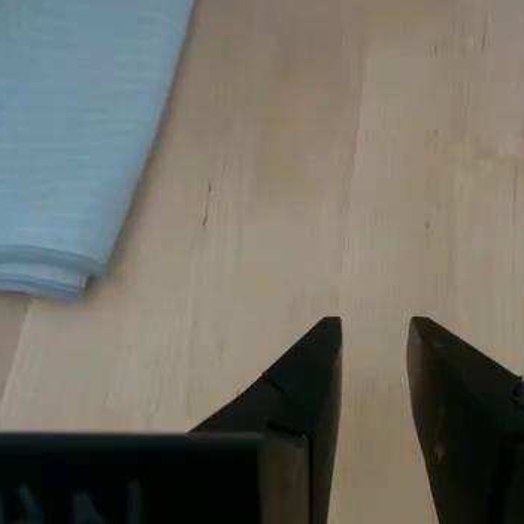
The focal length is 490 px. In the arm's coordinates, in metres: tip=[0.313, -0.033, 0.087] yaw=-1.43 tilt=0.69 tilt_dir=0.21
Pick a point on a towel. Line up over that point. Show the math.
Towel: pixel (11, 78)
Where the gripper would land: (371, 381)
Gap right in the image: about -0.186 m
Gap up in the image: about 0.157 m
Image right, in the arm's axes = (cos(yaw), sin(yaw)) = (cos(-1.43), sin(-1.43)) = (0.140, -0.990)
Image up, in the arm's axes = (-sin(yaw), cos(yaw)) = (0.990, 0.140)
Move = gap right * image right + gap up * image up = -0.186 * (0.140, -0.990) + 0.157 * (0.990, 0.140) = (0.129, 0.206) m
Target = tip + move = (0.313, -0.033) + (0.129, 0.206) = (0.442, 0.173) m
Distance to move = sqrt(0.129^2 + 0.206^2) = 0.243 m
Lined up before the move (within 0.02 m)? 0.243 >= 0.02, so no
